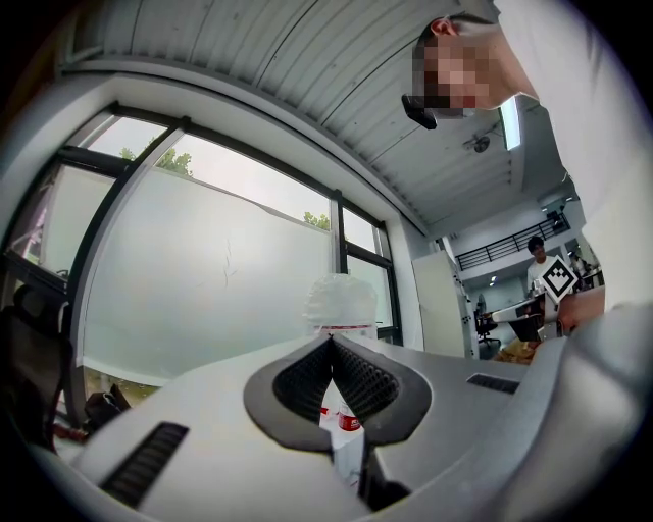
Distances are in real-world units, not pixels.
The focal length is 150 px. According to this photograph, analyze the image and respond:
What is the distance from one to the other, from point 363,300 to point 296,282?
0.684m

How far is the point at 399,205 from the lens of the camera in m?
2.007

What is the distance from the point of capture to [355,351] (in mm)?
83

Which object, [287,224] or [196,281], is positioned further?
[287,224]

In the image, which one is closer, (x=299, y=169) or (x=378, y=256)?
(x=299, y=169)

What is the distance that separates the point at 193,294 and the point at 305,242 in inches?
33.66

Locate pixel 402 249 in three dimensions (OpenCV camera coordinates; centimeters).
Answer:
(95.5, -13.6, 186.5)

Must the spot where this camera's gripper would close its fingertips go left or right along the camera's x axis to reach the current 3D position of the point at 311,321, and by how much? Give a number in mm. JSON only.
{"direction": "left", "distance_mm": 61}

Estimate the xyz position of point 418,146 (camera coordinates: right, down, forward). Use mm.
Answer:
(1015, -1278, 1345)

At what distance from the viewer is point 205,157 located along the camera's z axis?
0.867 metres

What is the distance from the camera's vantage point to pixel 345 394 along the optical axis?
8.5 centimetres

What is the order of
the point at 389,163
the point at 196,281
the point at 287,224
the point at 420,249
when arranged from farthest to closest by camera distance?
the point at 420,249 → the point at 389,163 → the point at 287,224 → the point at 196,281

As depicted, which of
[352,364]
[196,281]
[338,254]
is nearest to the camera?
[352,364]

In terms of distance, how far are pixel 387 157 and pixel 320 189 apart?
2.896 feet

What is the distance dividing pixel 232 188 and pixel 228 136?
561mm

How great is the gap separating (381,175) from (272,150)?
1320 mm

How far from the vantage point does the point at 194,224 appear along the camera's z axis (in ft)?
2.399

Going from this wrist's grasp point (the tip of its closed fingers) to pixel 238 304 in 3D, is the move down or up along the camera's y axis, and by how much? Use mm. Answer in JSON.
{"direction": "down", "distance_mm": 201}

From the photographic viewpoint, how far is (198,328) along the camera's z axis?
61.1 centimetres

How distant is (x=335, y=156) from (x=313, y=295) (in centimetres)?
144.6

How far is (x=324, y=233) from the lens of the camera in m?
1.415

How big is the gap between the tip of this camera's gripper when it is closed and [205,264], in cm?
93.1

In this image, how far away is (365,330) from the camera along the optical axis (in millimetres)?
457

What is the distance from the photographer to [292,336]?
3.034 feet

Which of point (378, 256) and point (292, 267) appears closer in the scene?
point (292, 267)

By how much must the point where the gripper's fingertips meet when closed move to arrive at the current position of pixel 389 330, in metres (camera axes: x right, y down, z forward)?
(0.654, 0.721, 1.411)

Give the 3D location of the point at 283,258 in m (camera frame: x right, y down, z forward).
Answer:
(-0.321, -0.010, 1.065)
